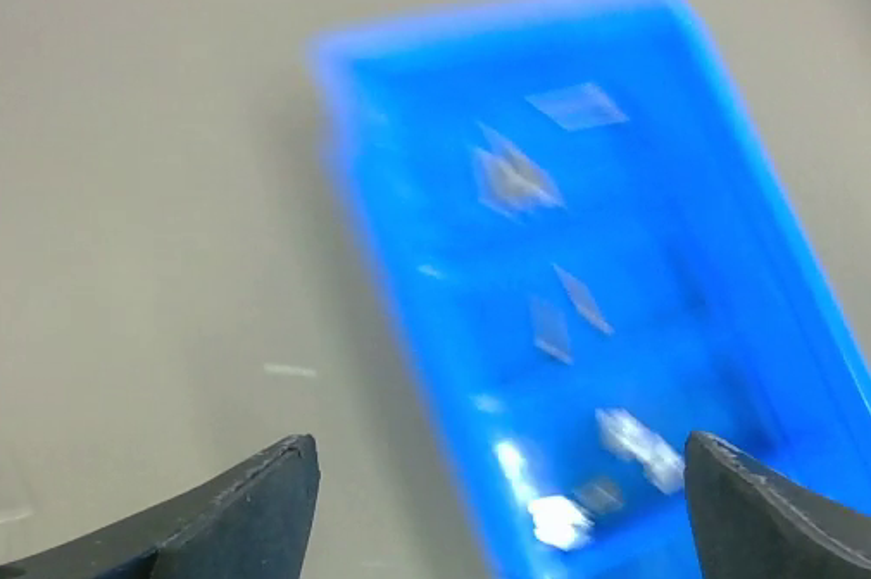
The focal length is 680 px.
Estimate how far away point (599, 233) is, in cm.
40.1
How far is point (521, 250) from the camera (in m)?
0.385
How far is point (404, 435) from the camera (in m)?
0.348
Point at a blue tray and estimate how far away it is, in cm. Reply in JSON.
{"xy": [585, 245], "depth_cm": 39.7}
